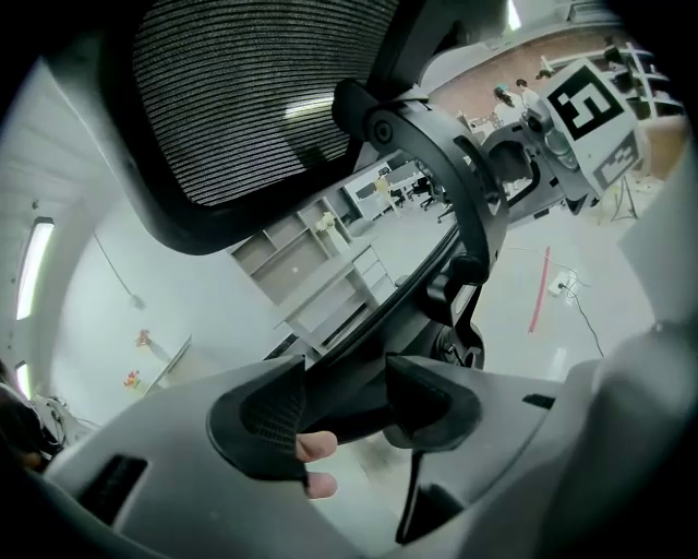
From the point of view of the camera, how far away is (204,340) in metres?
1.060

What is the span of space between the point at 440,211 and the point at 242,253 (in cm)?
309.6

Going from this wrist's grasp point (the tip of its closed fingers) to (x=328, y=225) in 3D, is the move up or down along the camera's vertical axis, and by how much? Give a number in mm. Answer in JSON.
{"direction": "up", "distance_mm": 466}

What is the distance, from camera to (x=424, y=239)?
2.244m

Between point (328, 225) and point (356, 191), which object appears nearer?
point (328, 225)

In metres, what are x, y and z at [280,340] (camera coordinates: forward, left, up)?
(1.405, 0.626, -0.579)

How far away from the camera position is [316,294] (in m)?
1.080

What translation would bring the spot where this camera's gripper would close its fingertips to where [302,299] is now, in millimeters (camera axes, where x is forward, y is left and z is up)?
(994, 324, -99)

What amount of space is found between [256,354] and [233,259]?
865mm

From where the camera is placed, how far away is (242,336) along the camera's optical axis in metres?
1.226

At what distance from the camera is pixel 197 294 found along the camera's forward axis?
3.403ft

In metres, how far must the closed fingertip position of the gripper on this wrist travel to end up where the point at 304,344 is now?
1.546

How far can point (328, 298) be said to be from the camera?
58.46 inches

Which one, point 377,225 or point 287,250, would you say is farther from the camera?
point 377,225

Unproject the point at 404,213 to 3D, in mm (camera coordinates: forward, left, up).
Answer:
(3616, -1299, 1505)

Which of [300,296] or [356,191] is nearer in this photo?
[300,296]

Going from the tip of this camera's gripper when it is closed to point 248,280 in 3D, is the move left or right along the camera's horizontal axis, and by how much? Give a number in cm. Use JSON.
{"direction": "left", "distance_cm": 78.8}

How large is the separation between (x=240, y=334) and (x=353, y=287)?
1.106m

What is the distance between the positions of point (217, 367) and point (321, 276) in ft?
3.724

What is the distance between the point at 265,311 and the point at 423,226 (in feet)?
8.603

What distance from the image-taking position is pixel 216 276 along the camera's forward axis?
1073mm

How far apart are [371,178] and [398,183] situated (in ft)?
5.793

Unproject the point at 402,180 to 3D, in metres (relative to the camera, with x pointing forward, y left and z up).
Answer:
(2.859, -1.058, 1.890)

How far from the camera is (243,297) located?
3.864 ft

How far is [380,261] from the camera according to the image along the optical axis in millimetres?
1325
